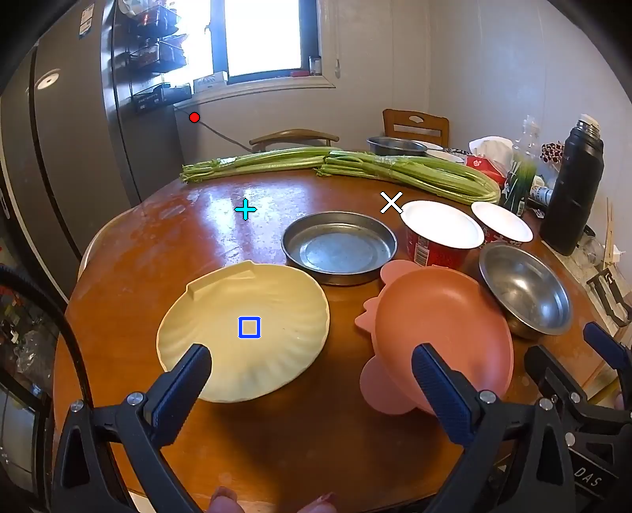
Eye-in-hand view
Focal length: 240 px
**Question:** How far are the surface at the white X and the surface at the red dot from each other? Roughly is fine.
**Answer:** 130cm

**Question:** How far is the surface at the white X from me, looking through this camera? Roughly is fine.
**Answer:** 41cm

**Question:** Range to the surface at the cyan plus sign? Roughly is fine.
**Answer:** 40cm

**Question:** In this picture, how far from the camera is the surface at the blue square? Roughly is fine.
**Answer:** 21cm

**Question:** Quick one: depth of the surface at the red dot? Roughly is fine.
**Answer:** 105cm

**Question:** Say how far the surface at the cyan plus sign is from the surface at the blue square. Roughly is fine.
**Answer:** 26cm

